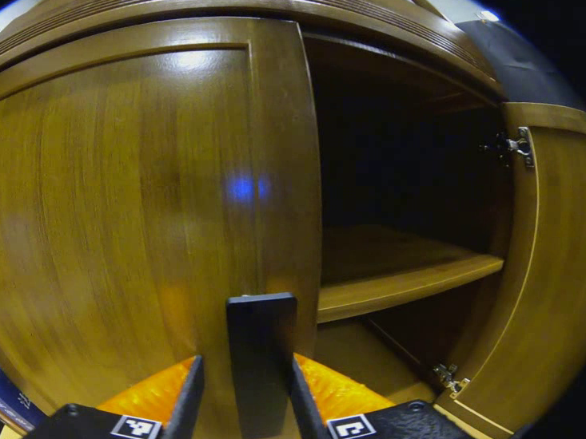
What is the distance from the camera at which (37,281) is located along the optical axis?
0.082 m

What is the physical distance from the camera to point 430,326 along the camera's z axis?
1.115 feet

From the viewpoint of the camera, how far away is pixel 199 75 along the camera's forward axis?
100 millimetres

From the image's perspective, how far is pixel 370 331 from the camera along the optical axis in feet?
1.662

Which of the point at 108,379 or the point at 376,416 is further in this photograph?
the point at 108,379

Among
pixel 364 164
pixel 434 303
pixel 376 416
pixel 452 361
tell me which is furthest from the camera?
pixel 364 164

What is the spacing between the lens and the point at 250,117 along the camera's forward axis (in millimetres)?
115

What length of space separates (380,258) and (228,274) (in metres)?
0.170

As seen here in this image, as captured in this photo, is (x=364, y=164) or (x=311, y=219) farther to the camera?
(x=364, y=164)

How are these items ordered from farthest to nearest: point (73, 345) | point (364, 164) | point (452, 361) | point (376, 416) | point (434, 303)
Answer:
point (364, 164) → point (434, 303) → point (452, 361) → point (73, 345) → point (376, 416)

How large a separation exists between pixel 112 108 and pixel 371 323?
1.993 ft

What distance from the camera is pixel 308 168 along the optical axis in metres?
0.129

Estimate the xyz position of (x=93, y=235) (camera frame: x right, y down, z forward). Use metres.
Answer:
(-0.096, 0.006, 0.096)

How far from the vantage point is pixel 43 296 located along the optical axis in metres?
0.084

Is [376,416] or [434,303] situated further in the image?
[434,303]

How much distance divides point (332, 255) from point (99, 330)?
0.218m

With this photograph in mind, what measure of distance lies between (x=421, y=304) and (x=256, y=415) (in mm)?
356

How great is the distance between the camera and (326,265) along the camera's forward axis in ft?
0.740

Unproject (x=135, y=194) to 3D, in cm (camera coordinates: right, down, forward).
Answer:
(-7.2, -1.5, 10.2)

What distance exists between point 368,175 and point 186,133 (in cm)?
40.8

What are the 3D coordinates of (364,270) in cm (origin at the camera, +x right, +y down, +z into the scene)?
(6.3, 4.8, 21.1)

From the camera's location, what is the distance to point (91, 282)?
0.315 ft
